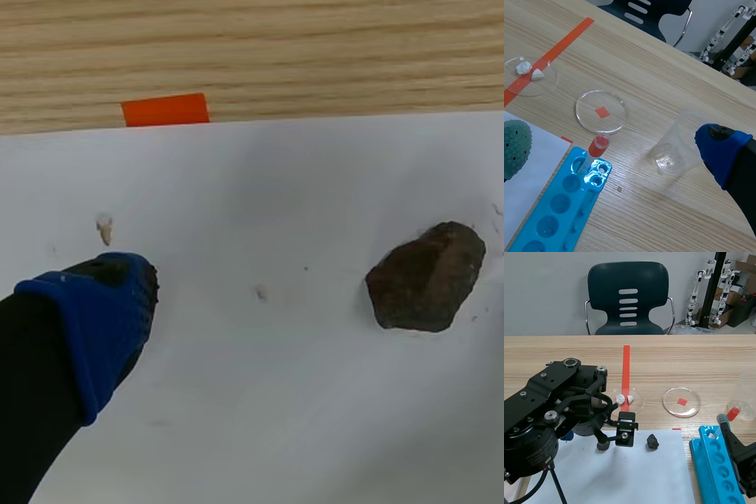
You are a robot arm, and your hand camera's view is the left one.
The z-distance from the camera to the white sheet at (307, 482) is 172mm.
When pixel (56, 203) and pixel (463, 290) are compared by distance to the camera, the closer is pixel (463, 290).
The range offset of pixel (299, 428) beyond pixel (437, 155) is 38mm.
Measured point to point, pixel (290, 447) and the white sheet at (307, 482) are 15mm apart.
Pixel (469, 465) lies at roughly 160mm from the camera.
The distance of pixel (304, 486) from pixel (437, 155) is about 113mm.
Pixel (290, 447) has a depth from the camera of 168mm.
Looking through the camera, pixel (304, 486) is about 173mm away.
